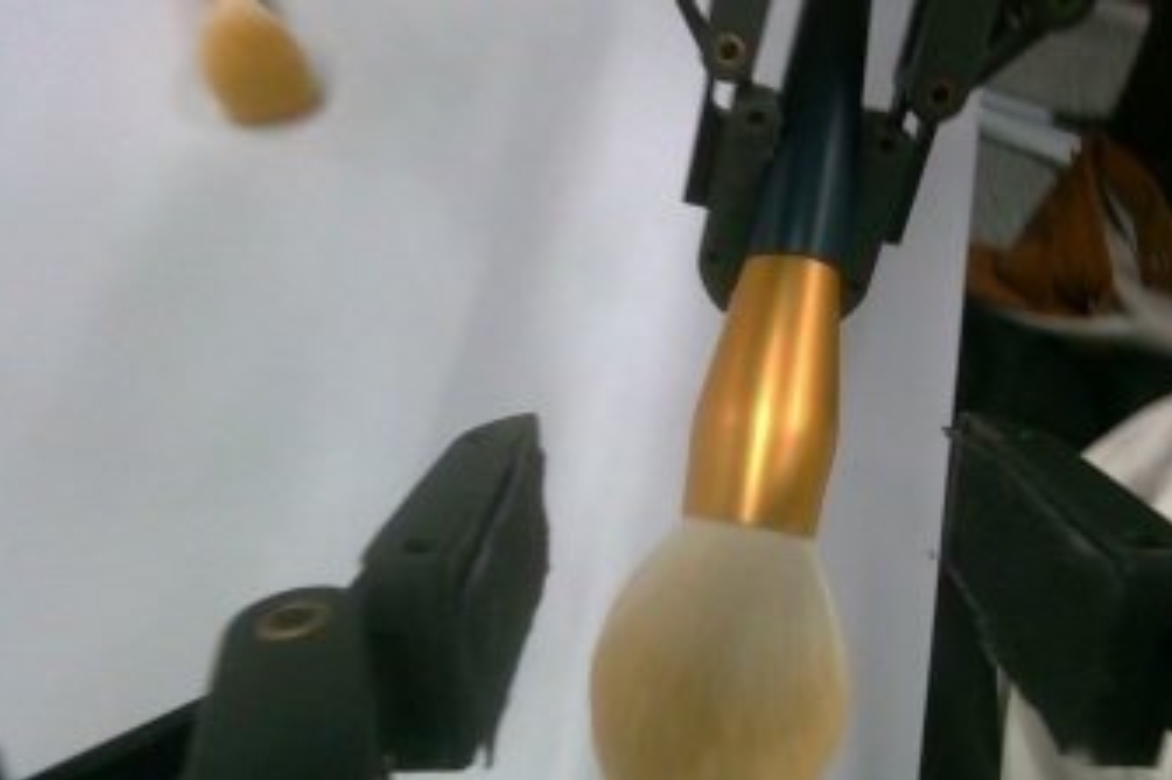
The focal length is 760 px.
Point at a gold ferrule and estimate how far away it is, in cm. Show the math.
Pixel: (764, 428)
Edges: (748, 522), (796, 257)
Apparent span = √((796 - 748)² + (522 - 257)²) = 269 px
Actual span ≈ 4.6 cm
Distance = focal length × actual span / apparent span = 760 × 4.6 / 269 = 13.0 cm
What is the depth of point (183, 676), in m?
0.18
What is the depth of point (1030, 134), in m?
1.17
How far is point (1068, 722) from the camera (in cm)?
7.6
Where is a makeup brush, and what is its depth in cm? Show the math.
Pixel: (260, 78)
Edges: (206, 78), (294, 43)
Apparent span = √((294 - 206)² + (78 - 43)²) = 95 px
Actual span ≈ 2.8 cm
Distance = focal length × actual span / apparent span = 760 × 2.8 / 95 = 22.4 cm
